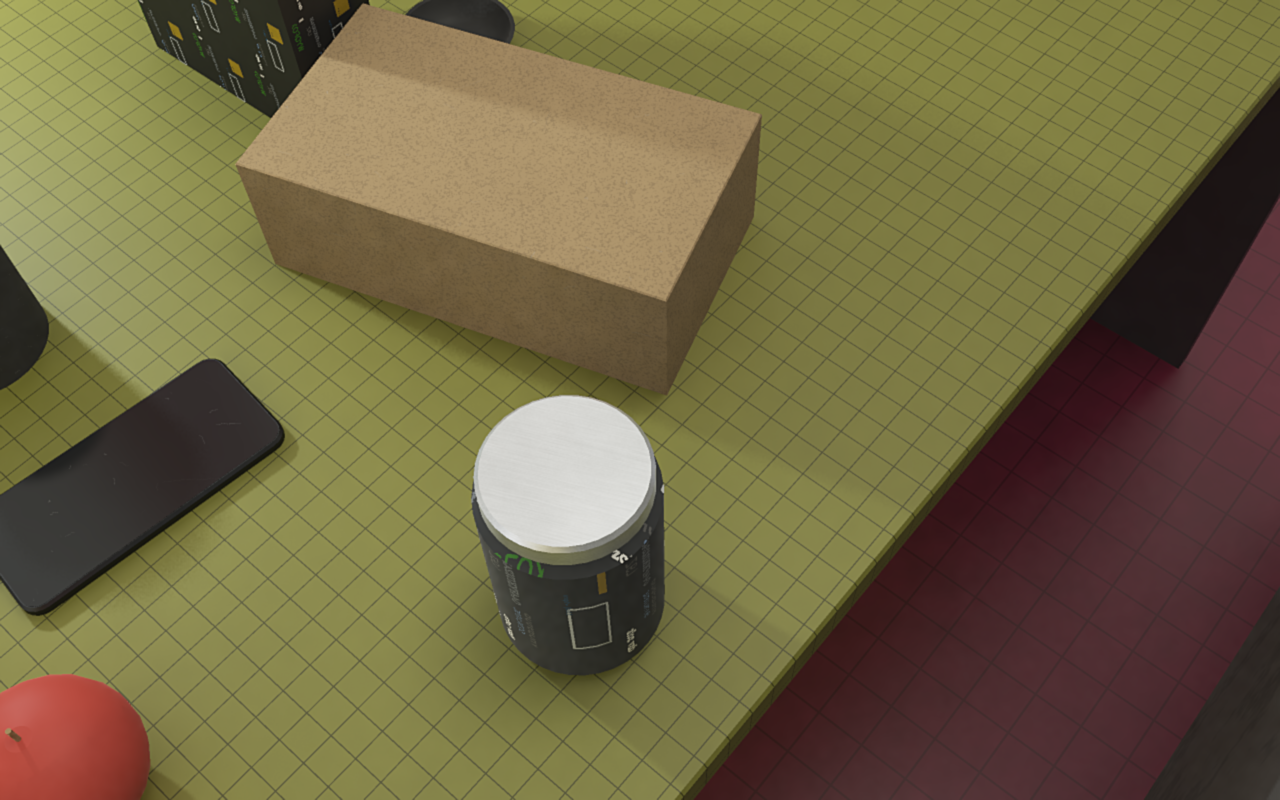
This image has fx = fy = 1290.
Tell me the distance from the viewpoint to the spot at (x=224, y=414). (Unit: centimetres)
71.4
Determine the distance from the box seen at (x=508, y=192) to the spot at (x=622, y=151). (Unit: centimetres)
6.8
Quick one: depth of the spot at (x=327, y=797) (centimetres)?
60.5
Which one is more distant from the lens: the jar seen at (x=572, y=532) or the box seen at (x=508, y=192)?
box
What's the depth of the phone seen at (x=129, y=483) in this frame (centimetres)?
69.1
